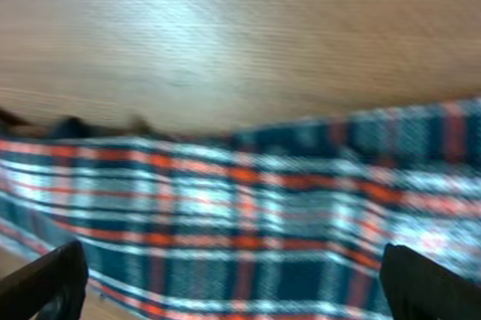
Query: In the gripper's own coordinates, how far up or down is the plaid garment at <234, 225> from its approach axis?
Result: down by 3.0cm
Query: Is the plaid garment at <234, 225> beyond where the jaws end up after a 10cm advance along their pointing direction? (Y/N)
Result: N
